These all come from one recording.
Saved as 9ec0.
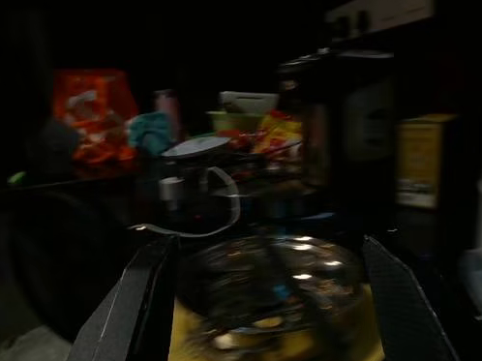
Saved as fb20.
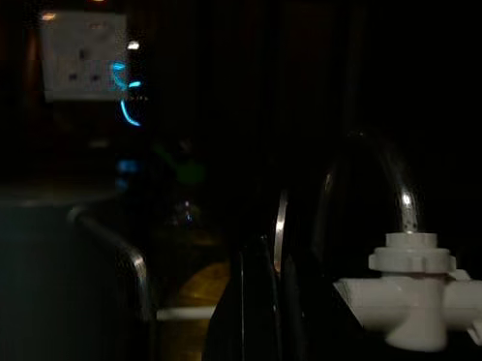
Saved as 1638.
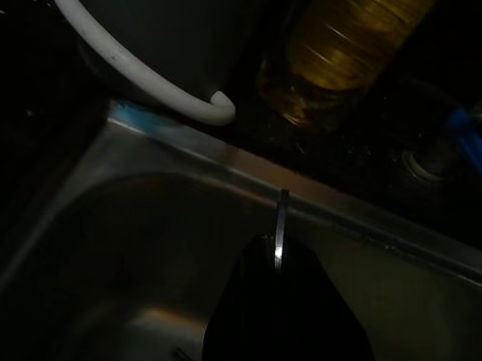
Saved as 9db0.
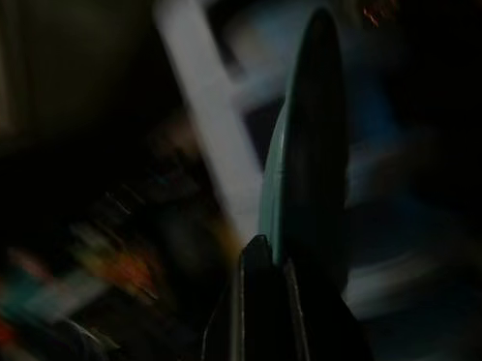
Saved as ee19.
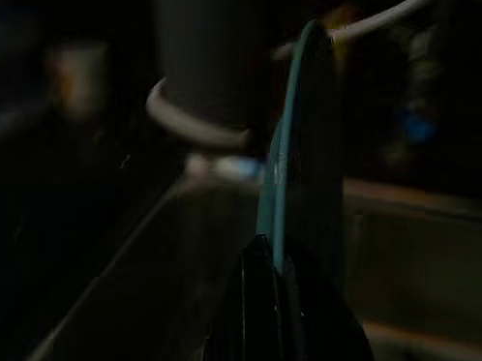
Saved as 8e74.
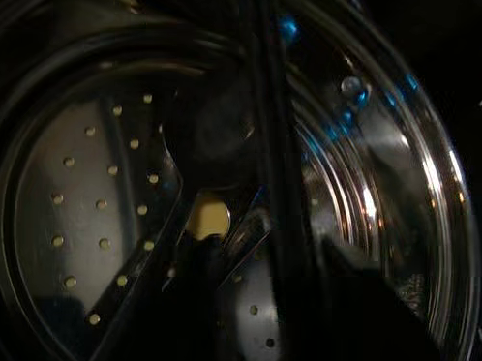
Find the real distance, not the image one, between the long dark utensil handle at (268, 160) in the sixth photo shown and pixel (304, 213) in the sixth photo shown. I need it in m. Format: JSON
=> {"result_m": 0.014}
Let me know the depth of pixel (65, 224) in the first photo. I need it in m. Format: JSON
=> {"result_m": 0.791}
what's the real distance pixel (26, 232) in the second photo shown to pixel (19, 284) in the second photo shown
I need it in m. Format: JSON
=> {"result_m": 0.034}
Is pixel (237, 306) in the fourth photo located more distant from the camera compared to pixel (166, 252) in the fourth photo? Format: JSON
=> {"result": false}
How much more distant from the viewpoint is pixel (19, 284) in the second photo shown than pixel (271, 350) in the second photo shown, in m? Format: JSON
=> {"result_m": 0.165}
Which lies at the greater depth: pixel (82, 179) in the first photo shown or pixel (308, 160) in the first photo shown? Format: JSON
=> {"result": "pixel (82, 179) in the first photo shown"}
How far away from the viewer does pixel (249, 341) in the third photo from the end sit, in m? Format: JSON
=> {"result_m": 0.070}
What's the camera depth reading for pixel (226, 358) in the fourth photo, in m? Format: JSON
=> {"result_m": 0.068}
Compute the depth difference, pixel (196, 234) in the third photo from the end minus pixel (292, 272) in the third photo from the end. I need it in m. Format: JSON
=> {"result_m": 0.721}
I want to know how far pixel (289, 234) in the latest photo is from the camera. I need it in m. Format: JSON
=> {"result_m": 0.081}
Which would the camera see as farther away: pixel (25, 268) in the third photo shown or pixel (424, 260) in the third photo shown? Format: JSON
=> {"result": "pixel (424, 260) in the third photo shown"}
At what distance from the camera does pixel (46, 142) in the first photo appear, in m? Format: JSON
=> {"result_m": 1.024}
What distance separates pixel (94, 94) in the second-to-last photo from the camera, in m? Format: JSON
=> {"result_m": 0.530}
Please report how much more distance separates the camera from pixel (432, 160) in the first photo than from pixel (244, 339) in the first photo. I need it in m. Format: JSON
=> {"result_m": 0.333}
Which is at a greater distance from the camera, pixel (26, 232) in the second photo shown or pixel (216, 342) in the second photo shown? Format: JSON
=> {"result": "pixel (26, 232) in the second photo shown"}
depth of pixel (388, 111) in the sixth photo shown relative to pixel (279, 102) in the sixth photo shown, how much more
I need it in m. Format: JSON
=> {"result_m": 0.104}
